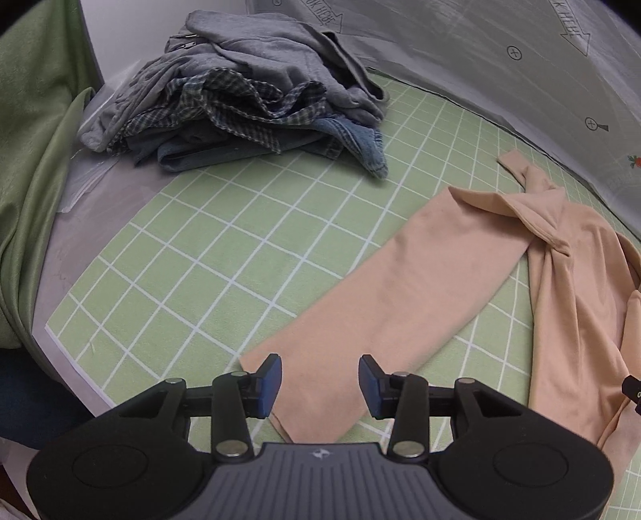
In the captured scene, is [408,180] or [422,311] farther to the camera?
[408,180]

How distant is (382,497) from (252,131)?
30.6 centimetres

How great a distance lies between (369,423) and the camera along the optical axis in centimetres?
18.5

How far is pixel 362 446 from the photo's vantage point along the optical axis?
6.1cm

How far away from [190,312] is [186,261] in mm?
48

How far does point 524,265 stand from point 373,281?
179 mm

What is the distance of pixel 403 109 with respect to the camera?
1.322ft

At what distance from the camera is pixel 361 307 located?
226mm

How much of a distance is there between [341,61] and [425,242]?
0.885 feet

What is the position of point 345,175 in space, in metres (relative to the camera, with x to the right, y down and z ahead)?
(0.027, -0.123, 0.300)

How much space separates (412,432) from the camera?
66mm

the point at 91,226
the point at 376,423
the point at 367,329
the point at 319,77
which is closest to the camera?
the point at 376,423

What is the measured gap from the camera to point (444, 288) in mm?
241

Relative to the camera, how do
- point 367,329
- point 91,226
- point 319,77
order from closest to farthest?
point 367,329, point 91,226, point 319,77

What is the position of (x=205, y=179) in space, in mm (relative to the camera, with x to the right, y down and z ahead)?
(-120, -118, 283)

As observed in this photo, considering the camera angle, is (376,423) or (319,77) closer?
(376,423)

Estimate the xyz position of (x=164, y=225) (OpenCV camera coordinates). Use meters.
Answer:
(-0.147, -0.062, 0.250)

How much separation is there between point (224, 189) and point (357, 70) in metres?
0.23

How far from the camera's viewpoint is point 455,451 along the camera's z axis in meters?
0.06

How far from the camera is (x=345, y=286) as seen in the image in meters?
0.23

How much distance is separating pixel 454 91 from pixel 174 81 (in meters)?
0.49

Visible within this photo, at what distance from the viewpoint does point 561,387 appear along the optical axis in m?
0.20

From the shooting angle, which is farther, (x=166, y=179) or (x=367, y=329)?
(x=166, y=179)
